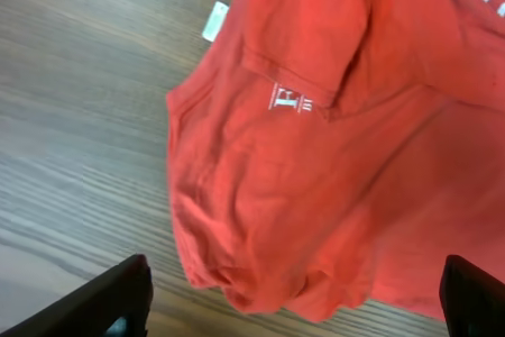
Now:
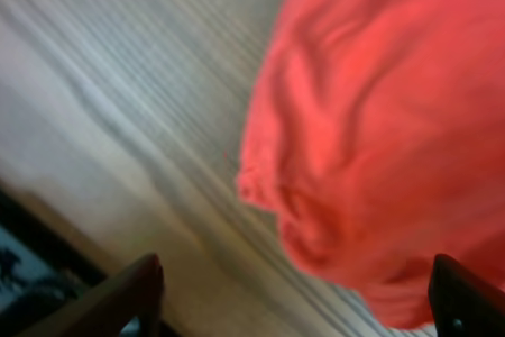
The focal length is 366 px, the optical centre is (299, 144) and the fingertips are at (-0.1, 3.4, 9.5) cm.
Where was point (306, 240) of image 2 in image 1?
[241, 293]
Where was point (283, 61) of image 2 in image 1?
[180, 203]
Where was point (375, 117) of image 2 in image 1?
[245, 208]
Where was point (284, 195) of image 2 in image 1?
[214, 274]
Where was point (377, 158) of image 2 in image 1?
[259, 228]
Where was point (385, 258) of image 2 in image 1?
[290, 282]
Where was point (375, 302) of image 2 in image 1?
[301, 310]
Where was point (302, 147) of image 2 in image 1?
[213, 242]
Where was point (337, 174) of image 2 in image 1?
[241, 247]
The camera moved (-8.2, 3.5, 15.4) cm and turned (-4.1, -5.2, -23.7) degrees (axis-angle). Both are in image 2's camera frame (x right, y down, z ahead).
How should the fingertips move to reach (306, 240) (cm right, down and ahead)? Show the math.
Same point in image 1: (241, 293)
Lens distortion: small
Without the rotation = (241, 293) rotated by (4.1, 5.2, 23.7) degrees = (227, 234)
Shift in x = 227 − 306 = -79 px
Pixels from centre = 227 − 299 = -72 px
Depth = (focal length × move right − pixels from centre × move ahead) / shift = (366 × (-8.2) − (-72) × 15.4) / (-79) = (-3001.2 − (-1108.8)) / (-79) = -1892.4 / (-79) = 24.0 cm
Right of the camera = (x − centre x) × depth / focal length = (306 − 299) × 24.0 / 366 = 0.5 cm
Down from the camera = (y − centre y) × depth / focal length = (240 − 144) × 24.0 / 366 = 6.3 cm
From the fingertips = (right, down, depth) − fingertips = (0.5, 6.3, 24.0) − (-0.1, 3.4, 9.5) = (0.6, 2.9, 14.5) cm
Is that point where the fingertips would close? no
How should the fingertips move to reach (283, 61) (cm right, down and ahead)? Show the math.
Same point in image 1: (180, 203)
Lens distortion: small
Without the rotation = (180, 203) rotated by (4.1, 5.2, 23.7) degrees = (207, 132)
Shift in x = 207 − 283 = -76 px
Pixels from centre = 207 − 299 = -92 px
Depth = (focal length × move right − pixels from centre × move ahead) / shift = (366 × (-8.2) − (-92) × 15.4) / (-76) = (-3001.2 − (-1416.8)) / (-76) = -1584.4 / (-76) = 20.8 cm
Right of the camera = (x − centre x) × depth / focal length = (283 − 299) × 20.8 / 366 = -0.9 cm
Down from the camera = (y − centre y) × depth / focal length = (61 − 144) × 20.8 / 366 = -4.7 cm
From the fingertips = (right, down, depth) − fingertips = (-0.9, -4.7, 20.8) − (-0.1, 3.4, 9.5) = (-0.8, -8.1, 11.3) cm
Is that point where the fingertips would close? no
